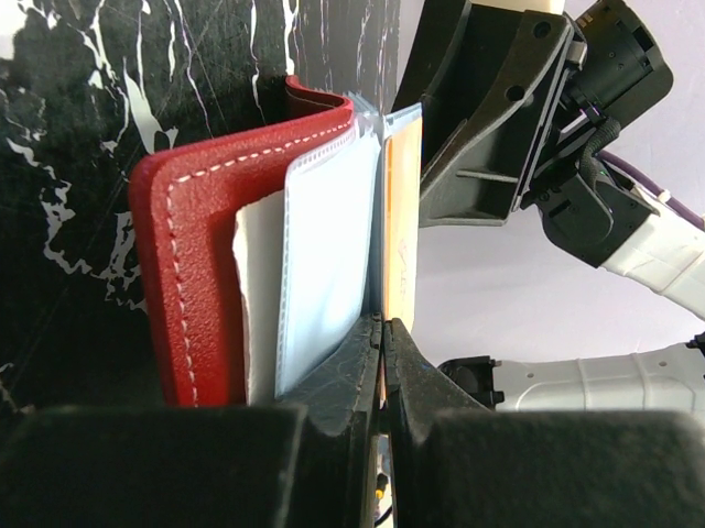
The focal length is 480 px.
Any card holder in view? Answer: yes
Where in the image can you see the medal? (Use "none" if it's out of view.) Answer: none
